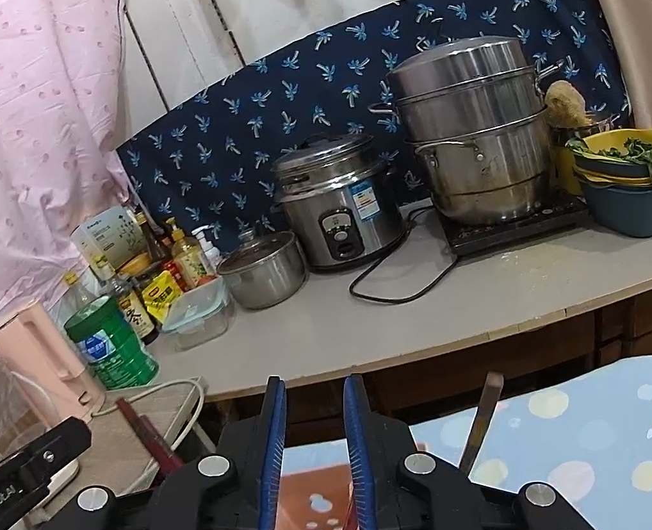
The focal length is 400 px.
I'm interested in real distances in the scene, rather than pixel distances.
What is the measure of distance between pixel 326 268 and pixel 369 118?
0.41 metres

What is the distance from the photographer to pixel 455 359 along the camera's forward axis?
0.62 meters

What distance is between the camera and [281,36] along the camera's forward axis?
39.16 inches

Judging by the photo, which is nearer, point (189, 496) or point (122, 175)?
point (189, 496)

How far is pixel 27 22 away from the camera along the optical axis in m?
0.69

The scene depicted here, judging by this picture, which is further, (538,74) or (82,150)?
(82,150)

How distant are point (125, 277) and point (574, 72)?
4.129ft

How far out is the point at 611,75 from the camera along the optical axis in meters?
0.70

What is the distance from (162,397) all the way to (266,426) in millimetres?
592

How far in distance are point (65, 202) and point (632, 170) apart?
123.7 cm

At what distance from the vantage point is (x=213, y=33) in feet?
3.30

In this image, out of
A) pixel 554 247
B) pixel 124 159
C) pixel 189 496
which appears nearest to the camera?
pixel 189 496

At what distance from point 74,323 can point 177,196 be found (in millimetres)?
604

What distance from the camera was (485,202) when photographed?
0.65 m

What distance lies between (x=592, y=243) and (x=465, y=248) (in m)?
0.23

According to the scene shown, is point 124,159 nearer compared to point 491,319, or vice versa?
point 491,319

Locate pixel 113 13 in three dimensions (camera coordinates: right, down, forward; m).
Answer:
(-0.666, -0.822, 0.946)

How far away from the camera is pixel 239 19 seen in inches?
38.75

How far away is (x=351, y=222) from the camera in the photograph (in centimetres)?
78.7

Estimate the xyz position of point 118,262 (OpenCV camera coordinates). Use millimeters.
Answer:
(-576, -14, 1003)

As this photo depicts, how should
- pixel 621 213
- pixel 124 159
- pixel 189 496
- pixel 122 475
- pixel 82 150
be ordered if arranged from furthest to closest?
pixel 124 159 > pixel 82 150 > pixel 621 213 > pixel 122 475 > pixel 189 496

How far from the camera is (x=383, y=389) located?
666 millimetres

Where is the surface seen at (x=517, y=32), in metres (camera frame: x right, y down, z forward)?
(0.493, -0.604, 0.806)
